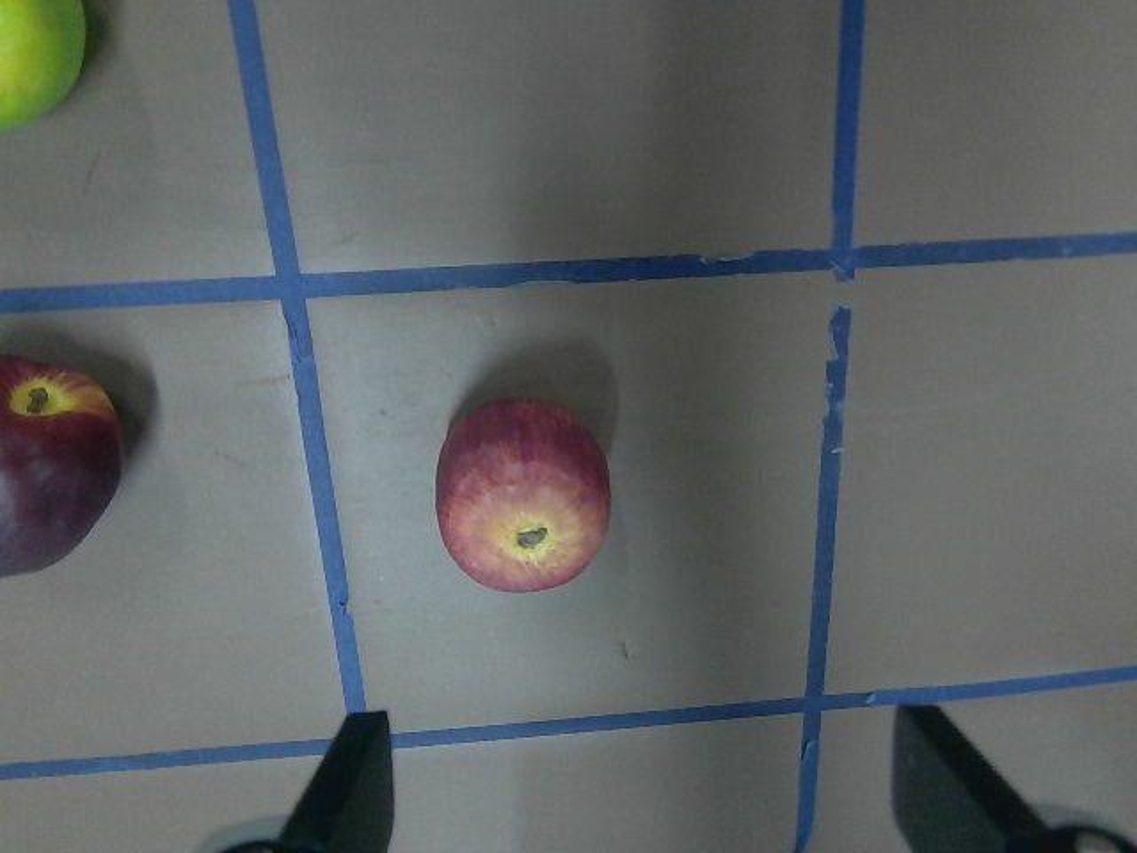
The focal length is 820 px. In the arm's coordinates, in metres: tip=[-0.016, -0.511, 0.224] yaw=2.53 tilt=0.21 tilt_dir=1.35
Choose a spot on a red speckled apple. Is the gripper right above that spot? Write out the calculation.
Red speckled apple: pixel (523, 496)
Spot straight below the gripper: (569, 436)
Offset right in the picture ~ -0.020 m
Offset up in the picture ~ -0.017 m
Picture right, in the arm's axes = (cos(yaw), sin(yaw)) = (cos(2.53), sin(2.53)) = (-0.819, 0.574)
Picture up, in the arm's axes = (-sin(yaw), cos(yaw)) = (-0.574, -0.819)
Move = offset right * picture right + offset up * picture up = -0.020 * (-0.819, 0.574) + (-0.017) * (-0.574, -0.819) = (0.026, 0.002) m
Target = tip + move = (-0.016, -0.511) + (0.026, 0.002) = (0.010, -0.509) m
Length of the move = sqrt(0.026**2 + 0.002**2) = 0.026 m
Lined up (within 0.02 m)? 0.026 >= 0.02, so no
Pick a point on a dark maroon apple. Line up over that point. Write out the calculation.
Dark maroon apple: pixel (61, 434)
Spot straight below the gripper: (569, 436)
Offset right in the picture ~ -0.193 m
Offset up in the picture ~ 0.012 m
Picture right, in the arm's axes = (cos(yaw), sin(yaw)) = (cos(2.53), sin(2.53)) = (-0.819, 0.574)
Picture up, in the arm's axes = (-sin(yaw), cos(yaw)) = (-0.574, -0.819)
Move = offset right * picture right + offset up * picture up = -0.193 * (-0.819, 0.574) + 0.012 * (-0.574, -0.819) = (0.151, -0.121) m
Target = tip + move = (-0.016, -0.511) + (0.151, -0.121) = (0.135, -0.632) m
Length of the move = sqrt(0.151**2 + (-0.121)**2) = 0.193 m
Lined up already (within 0.02 m)? 0.193 >= 0.02, so no
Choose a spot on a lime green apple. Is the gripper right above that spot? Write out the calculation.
Lime green apple: pixel (41, 31)
Spot straight below the gripper: (569, 436)
Offset right in the picture ~ -0.172 m
Offset up in the picture ~ 0.152 m
Picture right, in the arm's axes = (cos(yaw), sin(yaw)) = (cos(2.53), sin(2.53)) = (-0.819, 0.574)
Picture up, in the arm's axes = (-sin(yaw), cos(yaw)) = (-0.574, -0.819)
Move = offset right * picture right + offset up * picture up = -0.172 * (-0.819, 0.574) + 0.152 * (-0.574, -0.819) = (0.054, -0.223) m
Target = tip + move = (-0.016, -0.511) + (0.054, -0.223) = (0.038, -0.734) m
Length of the move = sqrt(0.054**2 + (-0.223)**2) = 0.229 m
Lined up (within 0.02 m)? 0.229 >= 0.02, so no
